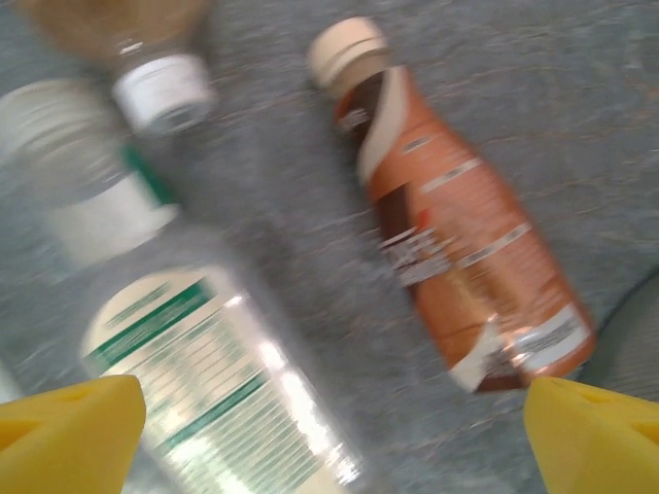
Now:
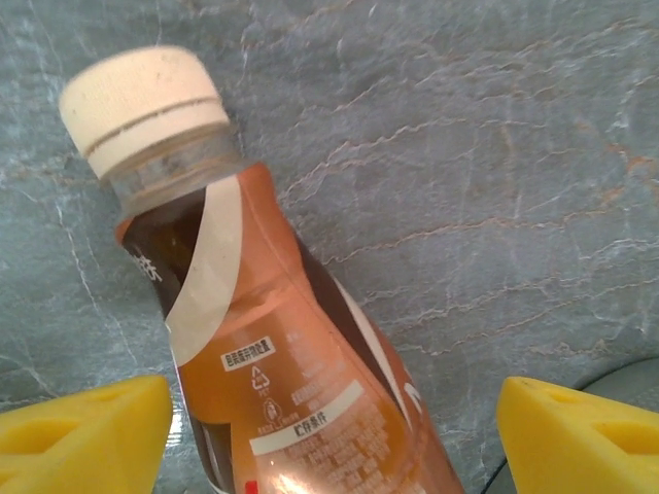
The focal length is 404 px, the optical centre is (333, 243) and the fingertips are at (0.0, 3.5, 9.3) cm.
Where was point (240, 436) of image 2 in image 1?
[414, 186]
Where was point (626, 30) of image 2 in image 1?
[618, 7]
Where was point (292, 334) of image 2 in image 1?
[437, 134]
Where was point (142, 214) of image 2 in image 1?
[355, 86]
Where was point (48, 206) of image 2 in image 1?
[287, 119]
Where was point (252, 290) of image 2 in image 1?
[413, 118]
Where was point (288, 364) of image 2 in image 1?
[437, 147]
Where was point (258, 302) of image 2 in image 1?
[417, 125]
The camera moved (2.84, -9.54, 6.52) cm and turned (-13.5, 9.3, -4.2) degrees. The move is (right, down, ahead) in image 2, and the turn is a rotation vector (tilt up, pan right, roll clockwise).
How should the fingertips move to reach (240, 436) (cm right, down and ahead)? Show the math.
Match in image 1: (414, 186)
Lens distortion: small
Corrected for the turn = (414, 186) rotated by (13.5, -9.3, 4.2) degrees = (358, 90)
Shift in y = 90 − 436 = -346 px
Pixels from centre = 90 − 243 = -153 px
Depth = (focal length × move down − pixels from centre × move ahead) ÷ shift = (404 × (-9.54) − (-153) × 6.52) ÷ (-346) = (-3854.16 − (-997.56)) ÷ (-346) = -2856.6 ÷ (-346) = 8.3 cm
Right of the camera = (x − centre x) × depth ÷ focal length = (240 − 333) × 8.3 ÷ 404 = -1.9 cm
Down from the camera = (y − centre y) × depth ÷ focal length = (436 − 243) × 8.3 ÷ 404 = 4.0 cm
Offset = (right, down, depth) − fingertips = (-1.9, 4.0, 8.3) − (0.0, 3.5, 9.3) = (-1.9, 0.5, -1.0) cm
Between the fingers? yes
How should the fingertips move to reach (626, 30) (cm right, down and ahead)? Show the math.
Match in image 1: (618, 7)
Lens distortion: small
Corrected for the turn = (618, 7) rotated by (13.5, -9.3, 4.2) degrees = (588, -85)
Shift in y = -85 − 30 = -115 px
Pixels from centre = -85 − 243 = -328 px
Depth = (focal length × move down − pixels from centre × move ahead) ÷ shift = (404 × (-9.54) − (-328) × 6.52) ÷ (-115) = (-3854.16 − (-2138.56)) ÷ (-115) = -1715.6 ÷ (-115) = 14.9 cm
Right of the camera ≈ 10.9 cm
Down from the camera ≈ -8.0 cm
Offset = (right, down, depth) − fingertips = (10.9, -8.0, 14.9) − (0.0, 3.5, 9.3) = (10.9, -11.5, 5.6) cm
Between the fingers? no
